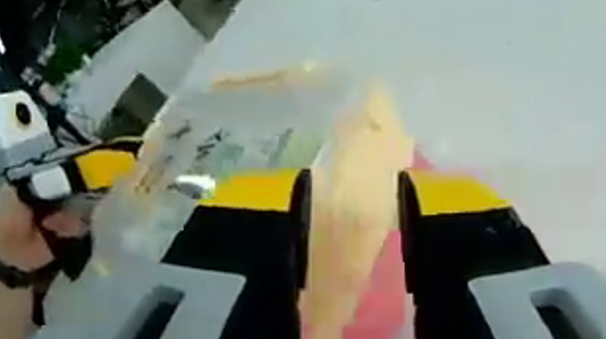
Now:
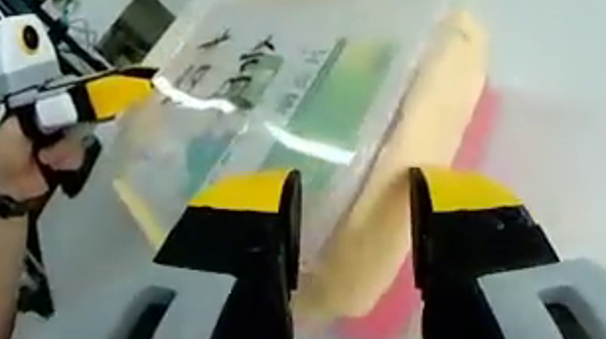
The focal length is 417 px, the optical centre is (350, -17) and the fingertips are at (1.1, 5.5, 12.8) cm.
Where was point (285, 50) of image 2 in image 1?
[240, 140]
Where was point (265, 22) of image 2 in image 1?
[220, 115]
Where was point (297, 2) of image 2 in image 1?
[246, 95]
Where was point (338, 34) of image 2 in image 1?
[285, 125]
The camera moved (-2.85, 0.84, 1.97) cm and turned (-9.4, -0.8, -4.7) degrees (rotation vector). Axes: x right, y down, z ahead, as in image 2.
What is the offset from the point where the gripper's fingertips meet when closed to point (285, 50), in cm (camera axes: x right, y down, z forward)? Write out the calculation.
In image 1: (240, 140)
Lens distortion: too large to triangulate
Estimated depth ≈ 19.3 cm
Right of the camera = (x - centre x) · depth / focal length = (285 - 350) · 19.3 / 417 = -3.0 cm
Down from the camera = (y - centre y) · depth / focal length = (50 - (-17)) · 19.3 / 417 = 3.1 cm
From the fingertips = (right, down, depth) - fingertips = (-3.0, 3.1, 19.3) - (1.1, 5.5, 12.8) = (-4.1, -2.4, 6.5) cm
Is that point where the fingertips would close? no
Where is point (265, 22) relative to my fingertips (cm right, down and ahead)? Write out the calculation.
In image 1: (220, 115)
Lens distortion: too large to triangulate
Estimated depth ≈ 22.6 cm
Right of the camera = (x - centre x) · depth / focal length = (265 - 350) · 22.6 / 417 = -4.6 cm
Down from the camera = (y - centre y) · depth / focal length = (22 - (-17)) · 22.6 / 417 = 2.1 cm
From the fingertips = (right, down, depth) - fingertips = (-4.6, 2.1, 22.6) - (1.1, 5.5, 12.8) = (-5.7, -3.4, 9.8) cm
Is that point where the fingertips would close? no
